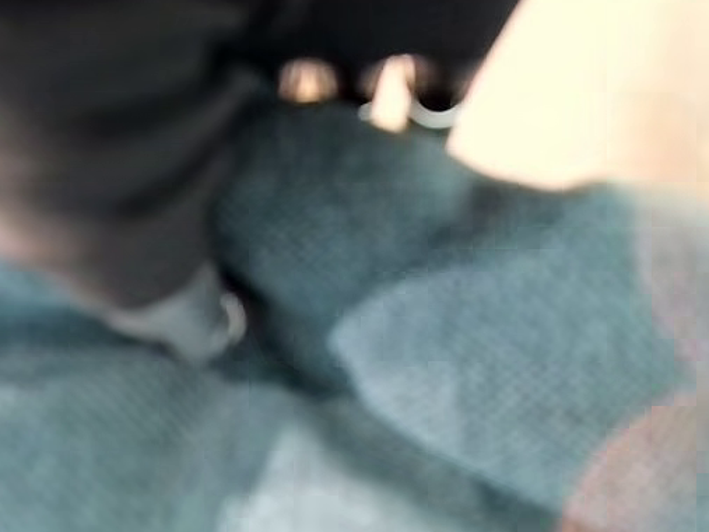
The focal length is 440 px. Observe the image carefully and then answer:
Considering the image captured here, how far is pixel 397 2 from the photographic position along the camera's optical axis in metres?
0.070

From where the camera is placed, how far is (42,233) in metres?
0.059

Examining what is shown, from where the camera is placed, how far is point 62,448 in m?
0.072

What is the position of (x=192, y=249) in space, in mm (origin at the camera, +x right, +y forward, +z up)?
(-27, 72, 3)

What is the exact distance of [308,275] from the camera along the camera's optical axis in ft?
0.257

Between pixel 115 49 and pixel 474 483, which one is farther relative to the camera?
pixel 474 483

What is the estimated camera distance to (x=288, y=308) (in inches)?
3.21

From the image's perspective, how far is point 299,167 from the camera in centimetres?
8.0

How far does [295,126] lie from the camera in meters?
0.082

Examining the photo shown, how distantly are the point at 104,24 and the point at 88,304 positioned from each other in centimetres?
4.3

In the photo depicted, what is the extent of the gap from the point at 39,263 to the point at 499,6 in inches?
3.31

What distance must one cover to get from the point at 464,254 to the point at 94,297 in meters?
0.063

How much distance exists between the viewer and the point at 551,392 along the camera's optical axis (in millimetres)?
74

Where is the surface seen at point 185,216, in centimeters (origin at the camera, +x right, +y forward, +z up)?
(-2.6, 6.7, 0.8)

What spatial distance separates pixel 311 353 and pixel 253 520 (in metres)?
0.030

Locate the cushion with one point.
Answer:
[450,375]
